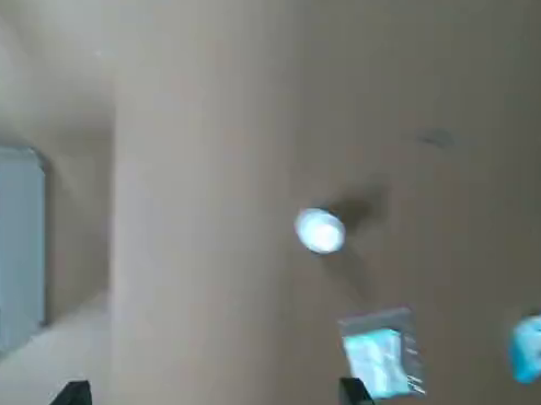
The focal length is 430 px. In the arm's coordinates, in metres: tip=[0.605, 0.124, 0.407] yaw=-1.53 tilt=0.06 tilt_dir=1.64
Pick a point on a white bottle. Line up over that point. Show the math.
White bottle: pixel (320, 231)
Where the gripper would land: (256, 241)
Offset right in the picture ≈ 0.071 m
Offset up in the picture ≈ 0.023 m
Picture right, in the arm's axes = (cos(yaw), sin(yaw)) = (cos(-1.53), sin(-1.53)) = (0.041, -0.999)
Picture up, in the arm's axes = (-sin(yaw), cos(yaw)) = (0.999, 0.041)
Move = offset right × picture right + offset up × picture up = 0.071 × (0.041, -0.999) + 0.023 × (0.999, 0.041) = (0.026, -0.070) m
Goal = tip + move = (0.605, 0.124) + (0.026, -0.070) = (0.631, 0.054) m
Length of the move = √(0.026² + (-0.070)²) = 0.075 m
Lined up before moving (within 0.02 m)? 0.075 ≥ 0.02, so no
